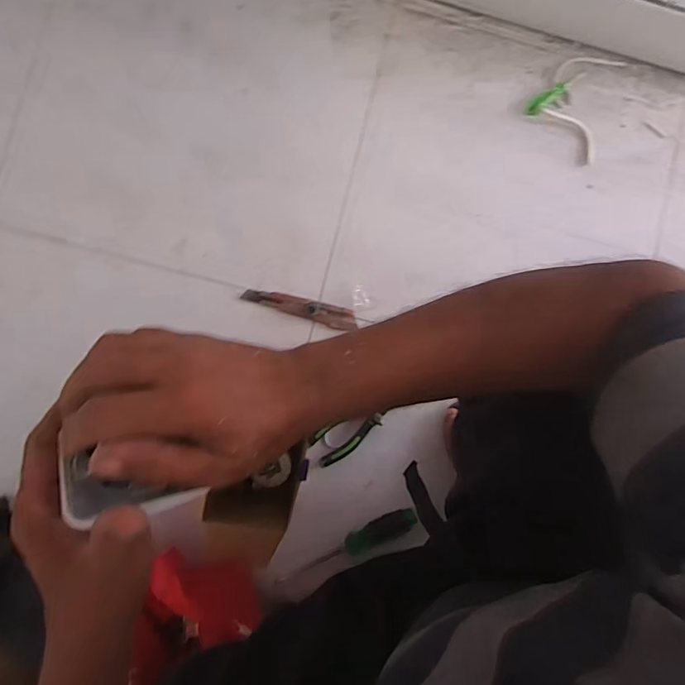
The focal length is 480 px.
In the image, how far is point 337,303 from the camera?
712 mm

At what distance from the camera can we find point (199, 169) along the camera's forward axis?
712mm

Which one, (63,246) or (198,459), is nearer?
(198,459)

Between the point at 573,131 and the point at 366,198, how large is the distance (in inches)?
13.67

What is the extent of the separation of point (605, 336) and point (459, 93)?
2.014 ft

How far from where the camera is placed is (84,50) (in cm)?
71.5

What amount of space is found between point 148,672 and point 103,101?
76.7cm

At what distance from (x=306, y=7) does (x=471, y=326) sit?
0.69m

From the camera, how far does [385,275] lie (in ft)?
2.41

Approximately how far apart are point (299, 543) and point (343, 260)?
0.42 metres

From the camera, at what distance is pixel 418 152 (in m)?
0.75

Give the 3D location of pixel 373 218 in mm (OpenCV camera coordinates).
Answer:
(48, -192, 742)

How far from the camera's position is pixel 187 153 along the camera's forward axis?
71.4cm

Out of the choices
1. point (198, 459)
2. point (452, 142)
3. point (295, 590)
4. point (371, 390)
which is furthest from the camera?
point (452, 142)

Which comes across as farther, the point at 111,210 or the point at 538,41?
the point at 538,41

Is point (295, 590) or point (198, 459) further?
point (295, 590)

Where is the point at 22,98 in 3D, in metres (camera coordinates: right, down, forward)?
(-0.471, -0.360, 0.702)

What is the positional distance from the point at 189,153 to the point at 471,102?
0.44 m

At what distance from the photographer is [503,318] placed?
280mm

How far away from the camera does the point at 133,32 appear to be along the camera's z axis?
72.8 cm

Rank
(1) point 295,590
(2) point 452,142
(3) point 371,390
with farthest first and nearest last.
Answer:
(2) point 452,142, (1) point 295,590, (3) point 371,390

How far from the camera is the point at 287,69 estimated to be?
73.3cm

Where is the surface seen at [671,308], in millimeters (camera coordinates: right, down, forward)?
(180, -19, 261)
